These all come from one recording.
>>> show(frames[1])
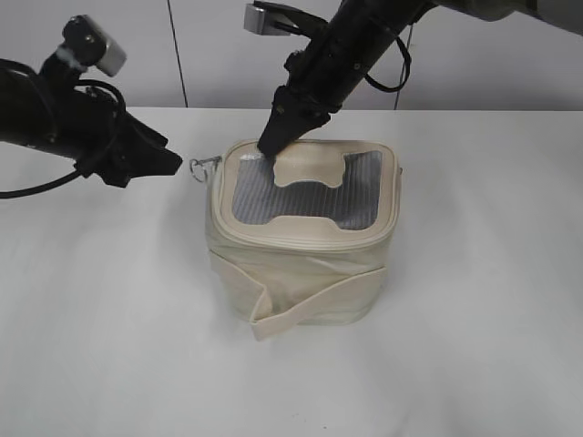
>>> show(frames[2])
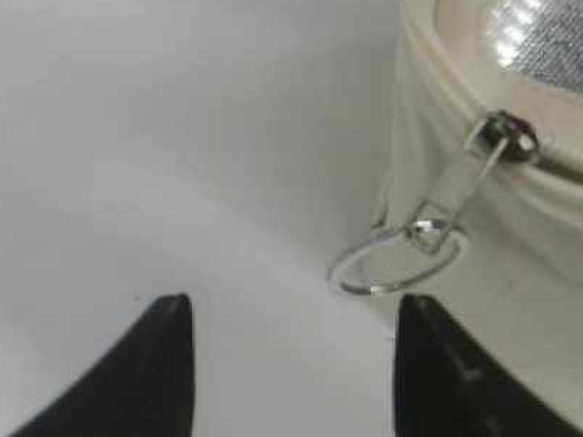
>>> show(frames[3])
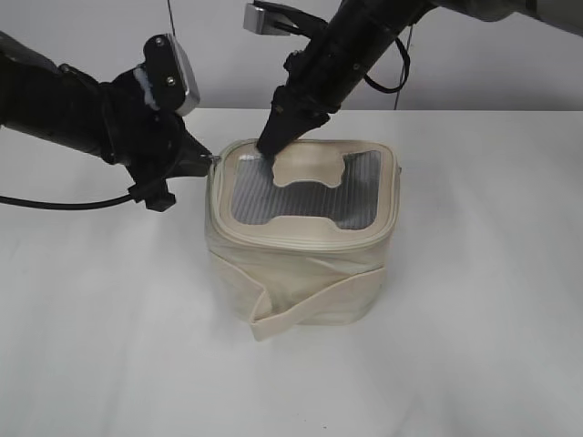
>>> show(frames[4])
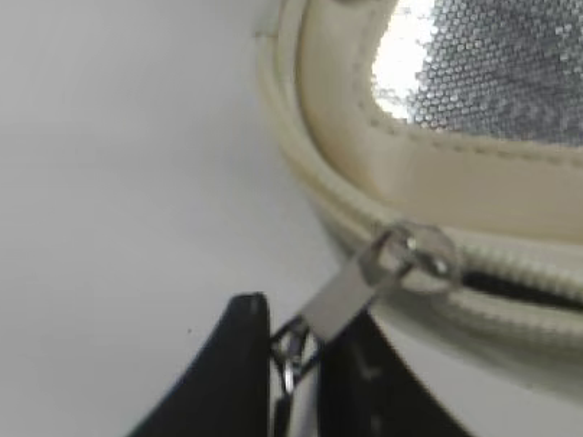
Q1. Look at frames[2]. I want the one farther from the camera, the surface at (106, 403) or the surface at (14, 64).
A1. surface at (14, 64)

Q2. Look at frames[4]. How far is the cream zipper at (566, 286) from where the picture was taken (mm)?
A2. 86

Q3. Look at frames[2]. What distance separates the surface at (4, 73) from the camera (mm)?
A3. 301

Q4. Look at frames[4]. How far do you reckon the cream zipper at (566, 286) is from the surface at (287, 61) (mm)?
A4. 51

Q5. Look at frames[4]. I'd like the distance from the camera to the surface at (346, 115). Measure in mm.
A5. 106

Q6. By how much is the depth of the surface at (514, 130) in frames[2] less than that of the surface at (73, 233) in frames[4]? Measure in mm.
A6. 146

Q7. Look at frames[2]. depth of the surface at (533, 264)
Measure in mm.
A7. 149

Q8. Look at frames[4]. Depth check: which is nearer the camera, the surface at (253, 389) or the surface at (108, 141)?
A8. surface at (253, 389)

